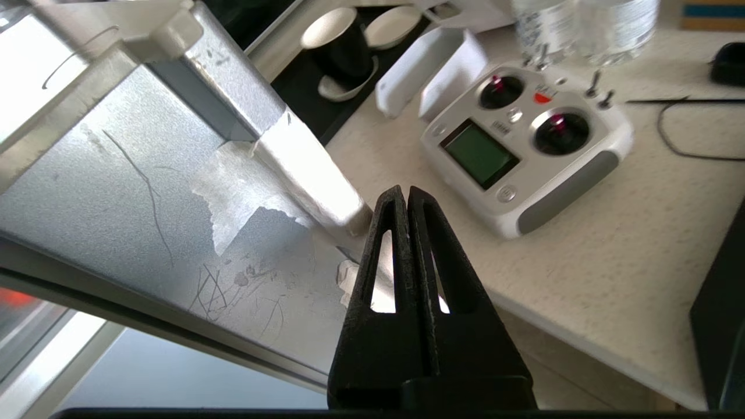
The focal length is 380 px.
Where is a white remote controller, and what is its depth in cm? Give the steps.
Pixel: (528, 138)
Endpoints: (459, 193), (596, 85)
Apparent size = √((596 − 459)² + (193 − 85)²) = 174 px
Real size ≈ 17.1 cm
Distance = focal length × real size / apparent size = 380 × 17.1 / 174 = 37.3 cm
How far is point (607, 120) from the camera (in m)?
0.343
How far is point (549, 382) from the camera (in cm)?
102.7
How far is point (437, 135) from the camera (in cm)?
43.8
